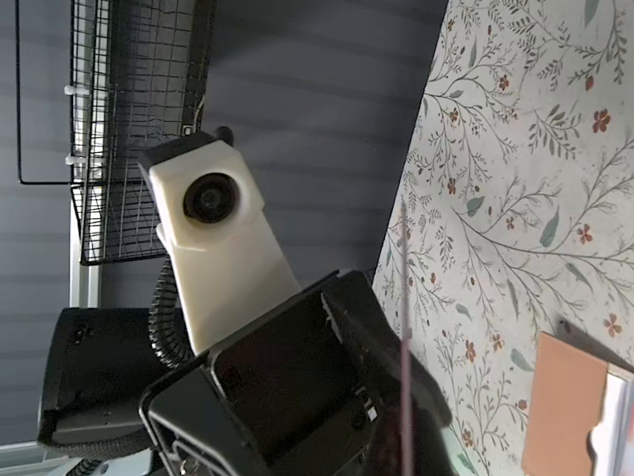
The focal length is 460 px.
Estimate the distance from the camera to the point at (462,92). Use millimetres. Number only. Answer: 481
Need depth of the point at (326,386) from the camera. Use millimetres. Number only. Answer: 211
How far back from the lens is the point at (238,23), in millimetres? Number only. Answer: 549
